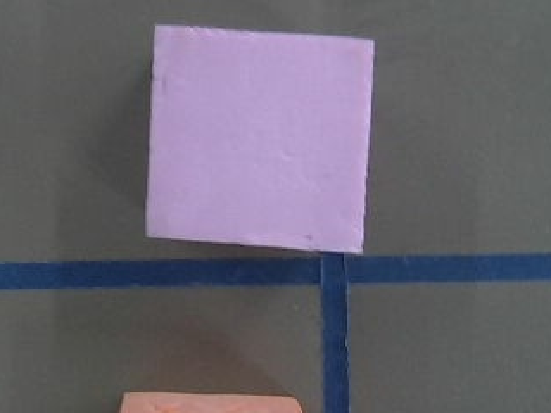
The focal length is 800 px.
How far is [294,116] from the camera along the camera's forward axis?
9.25 inches

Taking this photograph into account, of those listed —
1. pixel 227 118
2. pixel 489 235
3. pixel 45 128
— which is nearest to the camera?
pixel 227 118

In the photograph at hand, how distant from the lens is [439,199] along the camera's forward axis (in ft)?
0.995

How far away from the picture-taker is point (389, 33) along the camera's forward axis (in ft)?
0.976

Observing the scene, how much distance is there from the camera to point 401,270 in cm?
30.3

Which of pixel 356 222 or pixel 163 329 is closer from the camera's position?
pixel 356 222

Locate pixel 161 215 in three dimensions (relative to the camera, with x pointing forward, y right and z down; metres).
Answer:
(0.233, -0.033, 0.003)

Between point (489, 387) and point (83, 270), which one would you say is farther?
point (489, 387)

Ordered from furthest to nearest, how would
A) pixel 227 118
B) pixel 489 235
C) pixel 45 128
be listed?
pixel 489 235
pixel 45 128
pixel 227 118

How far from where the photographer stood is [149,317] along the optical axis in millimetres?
291

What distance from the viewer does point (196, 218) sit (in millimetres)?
234

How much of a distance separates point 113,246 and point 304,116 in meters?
0.095

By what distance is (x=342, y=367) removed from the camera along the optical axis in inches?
11.88

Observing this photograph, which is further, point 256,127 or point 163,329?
point 163,329

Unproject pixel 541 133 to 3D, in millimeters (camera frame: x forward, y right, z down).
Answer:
(307, 97, -27)

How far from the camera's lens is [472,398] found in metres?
0.308

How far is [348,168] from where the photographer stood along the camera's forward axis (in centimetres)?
23.8

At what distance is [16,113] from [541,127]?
192 mm

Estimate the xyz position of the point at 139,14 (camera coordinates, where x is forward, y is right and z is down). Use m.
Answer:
(0.285, -0.049, -0.070)

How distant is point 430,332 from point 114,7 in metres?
0.166

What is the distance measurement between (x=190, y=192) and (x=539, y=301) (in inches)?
5.84

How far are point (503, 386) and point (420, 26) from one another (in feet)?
0.445

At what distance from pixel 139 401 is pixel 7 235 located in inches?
2.97
